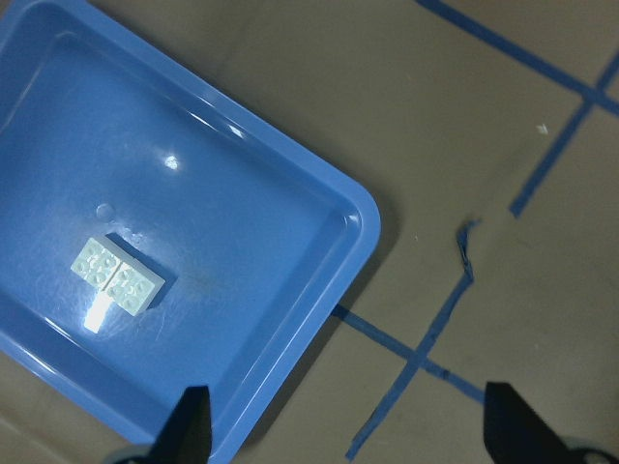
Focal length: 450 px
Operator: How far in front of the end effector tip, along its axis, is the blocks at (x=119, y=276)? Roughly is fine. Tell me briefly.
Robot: 8 in ahead.
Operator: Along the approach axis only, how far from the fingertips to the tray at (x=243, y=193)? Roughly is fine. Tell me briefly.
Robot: The tray at (x=243, y=193) is 8 in ahead.
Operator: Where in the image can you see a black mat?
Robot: I don't see a black mat.
